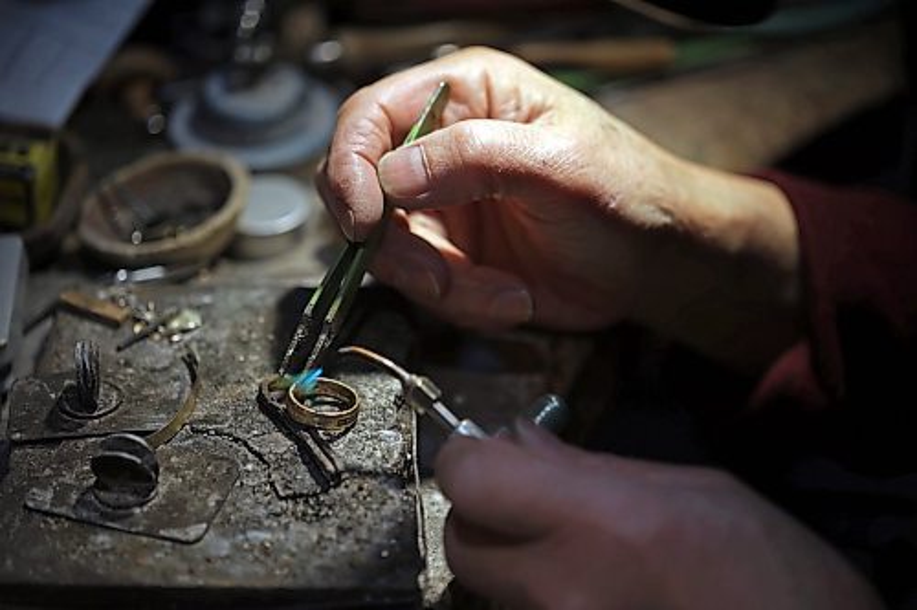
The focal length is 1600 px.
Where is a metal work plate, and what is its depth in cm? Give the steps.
Pixel: (160, 510)
Endpoints: (30, 491), (228, 493)
Apparent span = sqrt((228 - 30)**2 + (493 - 491)**2) = 198 px
Real span ~ 5.9 cm
Distance from the camera = focal length * real span / apparent span = 1600 * 5.9 / 198 = 47.7 cm
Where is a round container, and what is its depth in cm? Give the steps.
Pixel: (165, 209)
Endpoints: (79, 235), (248, 185)
Apparent span = sqrt((248 - 79)**2 + (235 - 185)**2) = 176 px
Real span ~ 7.1 cm
Distance from the camera = focal length * real span / apparent span = 1600 * 7.1 / 176 = 64.5 cm
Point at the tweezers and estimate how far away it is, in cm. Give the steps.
Pixel: (349, 270)
Endpoints: (294, 372), (448, 87)
Apparent span = sqrt((448 - 294)**2 + (372 - 87)**2) = 324 px
Real span ~ 10.4 cm
Distance from the camera = focal length * real span / apparent span = 1600 * 10.4 / 324 = 51.4 cm
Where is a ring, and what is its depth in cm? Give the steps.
Pixel: (323, 405)
Endpoints: (287, 402), (358, 407)
Apparent span = sqrt((358 - 287)**2 + (407 - 402)**2) = 71 px
Real span ~ 2.3 cm
Distance from the camera = focal length * real span / apparent span = 1600 * 2.3 / 71 = 51.8 cm
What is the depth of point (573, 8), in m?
0.80
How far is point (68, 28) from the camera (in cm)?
70.2
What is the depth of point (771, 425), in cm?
61.6
